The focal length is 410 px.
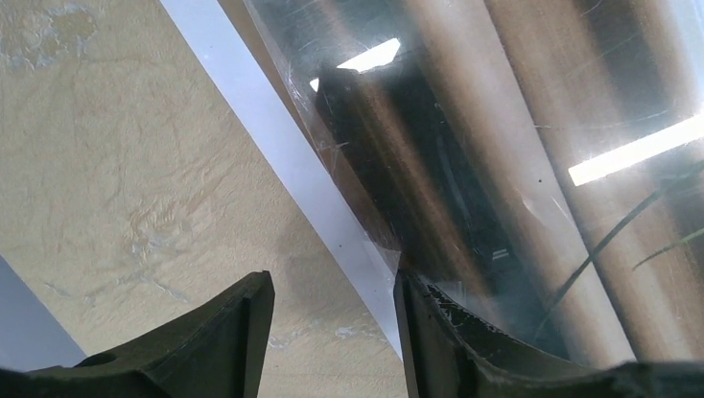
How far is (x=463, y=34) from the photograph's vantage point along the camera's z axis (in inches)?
4.74

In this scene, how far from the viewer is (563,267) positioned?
0.458 feet

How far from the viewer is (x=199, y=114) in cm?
14.9

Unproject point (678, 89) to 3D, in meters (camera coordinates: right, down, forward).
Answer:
(0.091, -0.030, 0.113)

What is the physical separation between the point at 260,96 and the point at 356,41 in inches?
1.48

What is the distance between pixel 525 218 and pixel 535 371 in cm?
8.3

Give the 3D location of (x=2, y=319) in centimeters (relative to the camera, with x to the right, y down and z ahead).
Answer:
(-18.5, 6.4, 21.6)

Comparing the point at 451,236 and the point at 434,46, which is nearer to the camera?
the point at 434,46

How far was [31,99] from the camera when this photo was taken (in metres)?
0.161

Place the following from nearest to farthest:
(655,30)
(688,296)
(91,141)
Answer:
1. (655,30)
2. (688,296)
3. (91,141)

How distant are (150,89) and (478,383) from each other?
14.4 centimetres

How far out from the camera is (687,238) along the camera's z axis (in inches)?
5.02

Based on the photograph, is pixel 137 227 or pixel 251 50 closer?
pixel 251 50

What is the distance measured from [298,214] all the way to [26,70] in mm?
116

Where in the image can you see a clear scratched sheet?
(406,148)

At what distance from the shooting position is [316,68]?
13.3cm

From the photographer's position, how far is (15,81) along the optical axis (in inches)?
6.27

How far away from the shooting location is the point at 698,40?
0.108 m
